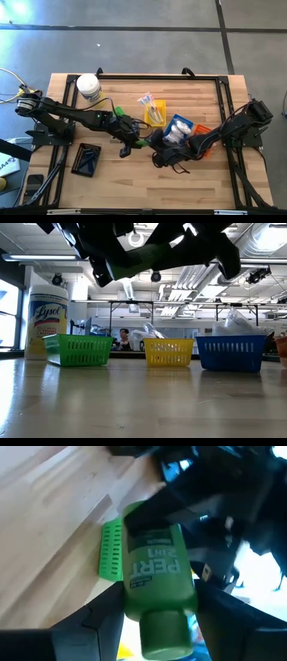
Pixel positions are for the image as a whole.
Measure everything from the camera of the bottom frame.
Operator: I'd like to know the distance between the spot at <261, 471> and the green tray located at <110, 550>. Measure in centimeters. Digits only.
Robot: 22.3
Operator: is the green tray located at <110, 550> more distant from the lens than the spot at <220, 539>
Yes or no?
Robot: yes
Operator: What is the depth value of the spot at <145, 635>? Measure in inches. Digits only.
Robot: 3.4
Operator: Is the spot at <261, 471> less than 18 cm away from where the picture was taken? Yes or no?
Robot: yes
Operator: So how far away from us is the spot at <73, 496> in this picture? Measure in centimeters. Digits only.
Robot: 26.5
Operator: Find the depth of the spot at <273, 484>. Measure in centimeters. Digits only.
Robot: 11.7
